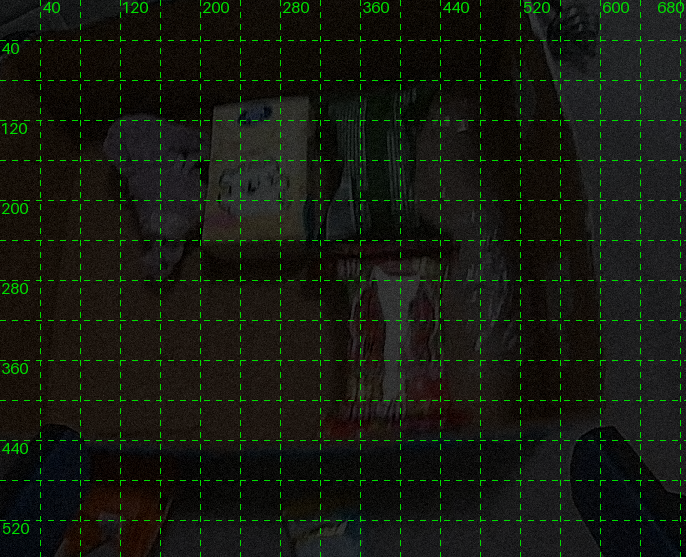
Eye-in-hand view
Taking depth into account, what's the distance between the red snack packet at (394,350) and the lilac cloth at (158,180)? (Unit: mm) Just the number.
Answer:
174
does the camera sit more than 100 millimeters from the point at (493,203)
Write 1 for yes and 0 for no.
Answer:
1
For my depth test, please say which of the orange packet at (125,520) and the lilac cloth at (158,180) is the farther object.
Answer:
lilac cloth
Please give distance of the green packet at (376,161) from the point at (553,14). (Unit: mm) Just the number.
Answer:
1151
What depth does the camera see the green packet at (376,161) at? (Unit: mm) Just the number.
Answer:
316
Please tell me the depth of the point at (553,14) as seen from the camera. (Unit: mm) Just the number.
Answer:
1207
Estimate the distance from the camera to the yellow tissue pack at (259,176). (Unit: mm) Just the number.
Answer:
331
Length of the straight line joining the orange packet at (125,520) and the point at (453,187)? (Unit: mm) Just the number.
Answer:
274
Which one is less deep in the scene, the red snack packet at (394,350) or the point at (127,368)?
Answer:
red snack packet at (394,350)
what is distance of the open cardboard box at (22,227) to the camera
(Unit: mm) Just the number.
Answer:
345
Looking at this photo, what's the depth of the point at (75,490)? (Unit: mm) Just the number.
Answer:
98
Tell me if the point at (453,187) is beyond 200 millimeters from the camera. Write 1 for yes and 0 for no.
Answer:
1
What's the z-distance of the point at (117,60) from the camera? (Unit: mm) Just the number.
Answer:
348
